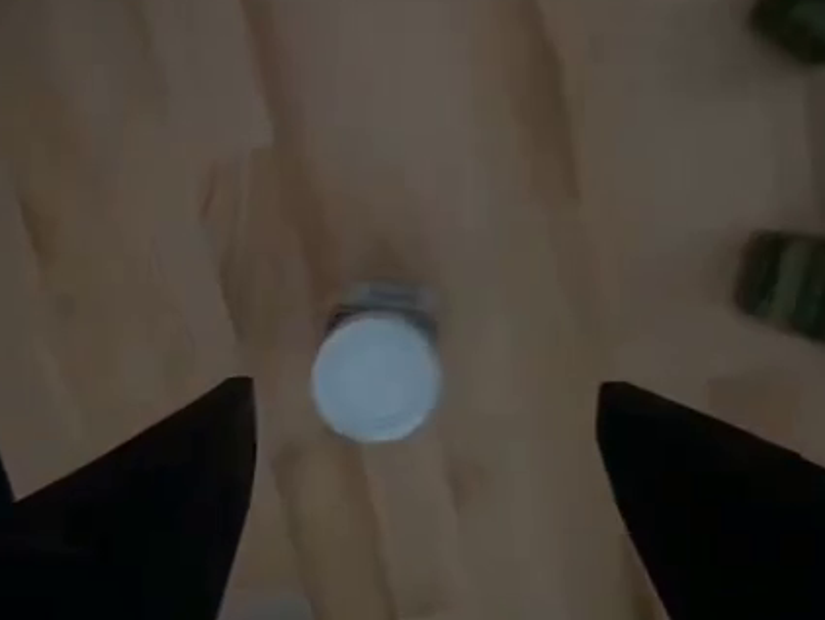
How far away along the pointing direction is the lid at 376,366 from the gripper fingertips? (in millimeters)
About 102 millimeters, forward only.

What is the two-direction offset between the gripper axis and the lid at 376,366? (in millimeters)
Move 11 millimeters left and 45 millimeters down.

